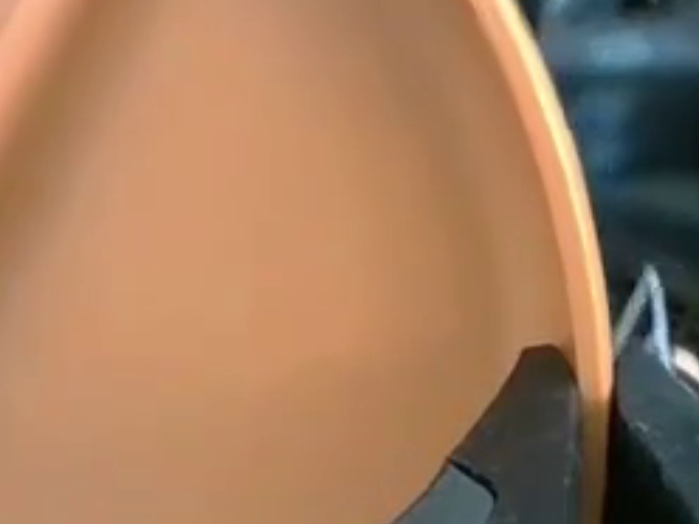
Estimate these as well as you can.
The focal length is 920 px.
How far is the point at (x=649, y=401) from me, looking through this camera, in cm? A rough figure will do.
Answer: 9 centimeters.
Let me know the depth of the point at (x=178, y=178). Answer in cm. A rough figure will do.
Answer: 12 centimeters.
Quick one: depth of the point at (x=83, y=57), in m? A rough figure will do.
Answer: 0.12 meters.
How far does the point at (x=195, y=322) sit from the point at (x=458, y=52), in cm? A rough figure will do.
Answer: 5 centimeters.
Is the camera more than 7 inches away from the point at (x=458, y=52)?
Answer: No.
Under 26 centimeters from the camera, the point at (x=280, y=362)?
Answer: Yes.
